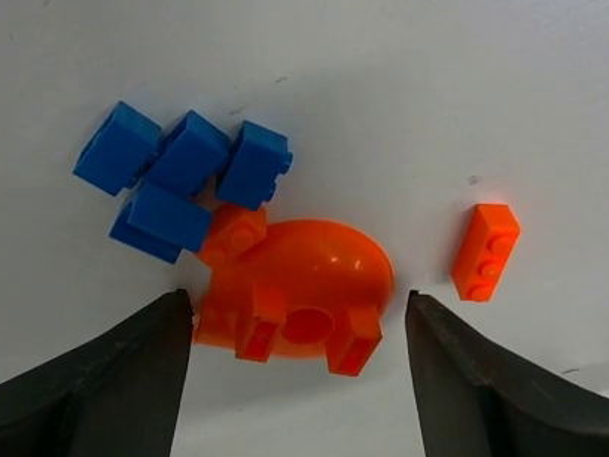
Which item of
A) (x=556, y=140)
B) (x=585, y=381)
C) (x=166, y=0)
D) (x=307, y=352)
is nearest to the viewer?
(x=166, y=0)

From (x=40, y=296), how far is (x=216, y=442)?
81 mm

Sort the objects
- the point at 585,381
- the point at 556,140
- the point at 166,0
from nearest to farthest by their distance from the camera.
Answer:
the point at 166,0, the point at 556,140, the point at 585,381

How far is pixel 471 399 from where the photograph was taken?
8.6 cm

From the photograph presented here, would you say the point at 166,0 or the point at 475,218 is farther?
the point at 475,218

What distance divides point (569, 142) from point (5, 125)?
11.9 centimetres

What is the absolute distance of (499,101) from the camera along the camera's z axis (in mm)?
120

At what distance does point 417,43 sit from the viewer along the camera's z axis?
0.112m

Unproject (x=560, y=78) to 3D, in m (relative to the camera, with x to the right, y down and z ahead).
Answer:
(0.052, -0.031, 0.118)

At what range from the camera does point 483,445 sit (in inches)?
3.16

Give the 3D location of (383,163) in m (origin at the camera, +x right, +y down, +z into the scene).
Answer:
(0.017, -0.014, 0.128)

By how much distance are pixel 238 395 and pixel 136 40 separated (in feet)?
0.364

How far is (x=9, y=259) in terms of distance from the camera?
0.455ft

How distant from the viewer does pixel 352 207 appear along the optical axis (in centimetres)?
13.5

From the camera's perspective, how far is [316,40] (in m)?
0.110

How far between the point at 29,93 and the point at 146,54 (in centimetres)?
2.4

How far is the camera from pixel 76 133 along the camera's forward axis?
0.391 ft

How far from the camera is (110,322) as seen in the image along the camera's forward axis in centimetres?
15.4

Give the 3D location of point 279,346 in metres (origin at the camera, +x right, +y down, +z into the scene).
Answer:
(-0.006, 0.030, 0.147)

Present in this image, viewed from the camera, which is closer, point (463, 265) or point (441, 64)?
point (441, 64)

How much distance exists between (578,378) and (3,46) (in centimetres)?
18.3

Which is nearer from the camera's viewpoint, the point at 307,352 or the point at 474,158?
the point at 474,158

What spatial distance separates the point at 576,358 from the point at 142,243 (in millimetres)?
136
